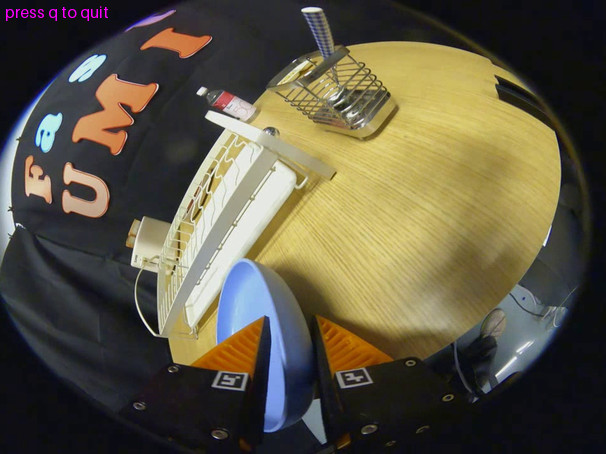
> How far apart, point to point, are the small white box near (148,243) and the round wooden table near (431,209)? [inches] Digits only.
25.7
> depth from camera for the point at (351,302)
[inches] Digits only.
4.9
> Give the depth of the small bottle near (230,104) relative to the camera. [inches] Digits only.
14.7
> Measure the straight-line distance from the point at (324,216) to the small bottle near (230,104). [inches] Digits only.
16.3
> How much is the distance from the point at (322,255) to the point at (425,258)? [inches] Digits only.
3.1
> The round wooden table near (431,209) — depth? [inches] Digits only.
4.4
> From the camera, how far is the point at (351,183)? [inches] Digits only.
6.5
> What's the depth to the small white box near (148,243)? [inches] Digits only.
19.0
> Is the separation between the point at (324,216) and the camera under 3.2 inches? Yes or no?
No
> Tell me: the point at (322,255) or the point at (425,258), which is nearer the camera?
point at (425,258)
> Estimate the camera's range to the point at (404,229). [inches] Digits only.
4.7
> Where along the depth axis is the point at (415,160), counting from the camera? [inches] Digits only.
5.1
